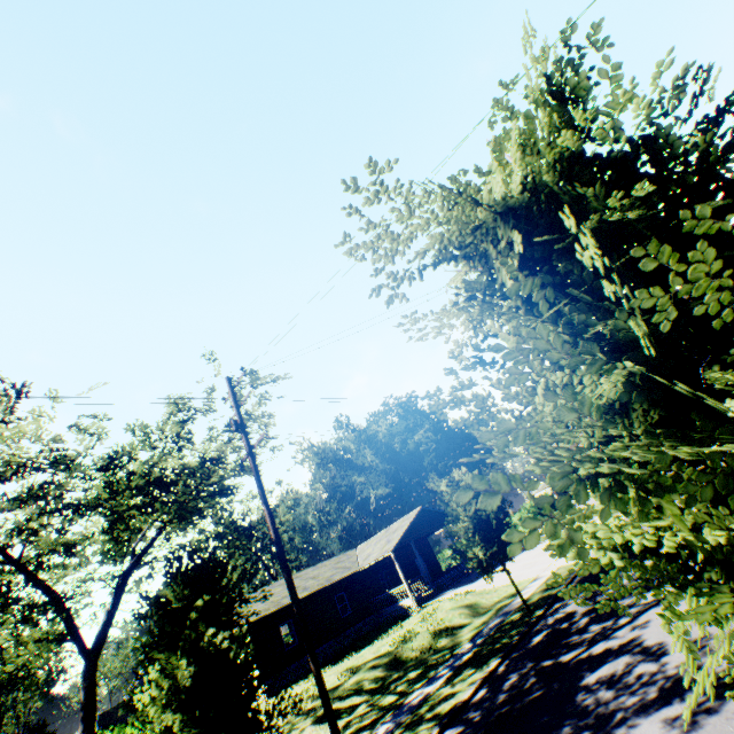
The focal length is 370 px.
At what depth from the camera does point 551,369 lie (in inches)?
101

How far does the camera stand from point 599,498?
179cm

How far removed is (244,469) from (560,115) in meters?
18.5

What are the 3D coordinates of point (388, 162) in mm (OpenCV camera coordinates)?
(128, -1240, 2223)

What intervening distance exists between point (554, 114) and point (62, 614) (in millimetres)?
19153

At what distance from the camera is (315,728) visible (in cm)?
1377

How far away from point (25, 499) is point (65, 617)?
4.72 m

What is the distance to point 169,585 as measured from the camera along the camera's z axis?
9.38 metres

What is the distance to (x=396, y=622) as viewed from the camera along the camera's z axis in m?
27.4

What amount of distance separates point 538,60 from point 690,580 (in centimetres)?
382

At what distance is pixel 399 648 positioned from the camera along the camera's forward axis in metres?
18.3

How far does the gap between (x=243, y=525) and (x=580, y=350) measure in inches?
2631

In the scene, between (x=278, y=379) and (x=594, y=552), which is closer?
(x=594, y=552)

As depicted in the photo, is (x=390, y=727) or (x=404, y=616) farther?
(x=404, y=616)

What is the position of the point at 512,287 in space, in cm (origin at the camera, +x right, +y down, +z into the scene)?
(87, -48, 219)

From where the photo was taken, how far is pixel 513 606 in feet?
56.6

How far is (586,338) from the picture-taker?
7.06 feet

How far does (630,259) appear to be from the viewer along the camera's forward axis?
2.19 meters

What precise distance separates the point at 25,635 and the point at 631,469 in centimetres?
1911

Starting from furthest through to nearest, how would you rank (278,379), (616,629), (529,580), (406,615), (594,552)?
(406,615) → (529,580) → (278,379) → (616,629) → (594,552)

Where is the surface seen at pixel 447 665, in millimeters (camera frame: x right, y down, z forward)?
(3045, 11251, 13820)

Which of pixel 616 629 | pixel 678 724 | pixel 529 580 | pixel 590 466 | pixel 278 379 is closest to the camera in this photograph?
pixel 590 466

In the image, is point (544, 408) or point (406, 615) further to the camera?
point (406, 615)
